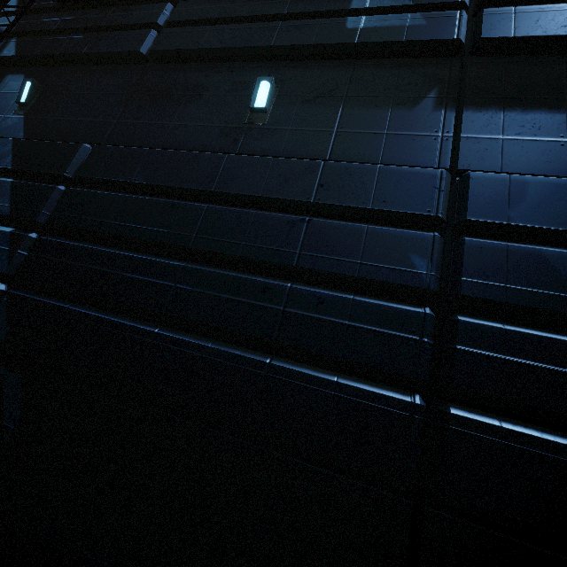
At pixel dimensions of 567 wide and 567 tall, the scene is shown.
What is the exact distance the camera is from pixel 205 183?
4.25 metres

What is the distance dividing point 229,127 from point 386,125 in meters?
2.57

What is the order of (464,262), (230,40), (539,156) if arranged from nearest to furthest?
(464,262) → (539,156) → (230,40)

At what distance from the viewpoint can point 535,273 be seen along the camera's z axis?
9.70 feet

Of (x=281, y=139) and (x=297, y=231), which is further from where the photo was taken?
(x=281, y=139)

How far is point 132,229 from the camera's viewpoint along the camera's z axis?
165 inches

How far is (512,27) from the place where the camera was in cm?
420

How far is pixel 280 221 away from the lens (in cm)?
376

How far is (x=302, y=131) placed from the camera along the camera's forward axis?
4539mm

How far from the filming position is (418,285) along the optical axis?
10.3 ft

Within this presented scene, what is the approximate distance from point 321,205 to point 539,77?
3713mm

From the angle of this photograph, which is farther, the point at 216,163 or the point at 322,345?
the point at 216,163

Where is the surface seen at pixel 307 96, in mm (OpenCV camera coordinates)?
(412, -3170, 4797)

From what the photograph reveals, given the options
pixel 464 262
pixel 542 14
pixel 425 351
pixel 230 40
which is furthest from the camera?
pixel 230 40

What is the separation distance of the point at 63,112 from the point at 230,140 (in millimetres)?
4123

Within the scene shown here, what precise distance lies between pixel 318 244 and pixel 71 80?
23.6 feet

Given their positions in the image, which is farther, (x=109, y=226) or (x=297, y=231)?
(x=109, y=226)

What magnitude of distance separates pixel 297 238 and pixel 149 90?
190 inches

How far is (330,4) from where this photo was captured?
5219mm

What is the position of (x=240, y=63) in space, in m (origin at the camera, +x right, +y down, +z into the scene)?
(-0.83, -4.23, 5.45)

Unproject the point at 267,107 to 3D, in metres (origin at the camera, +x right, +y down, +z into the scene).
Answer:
(-0.26, -3.00, 4.83)

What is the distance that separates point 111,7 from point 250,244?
7749mm

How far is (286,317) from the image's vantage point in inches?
129
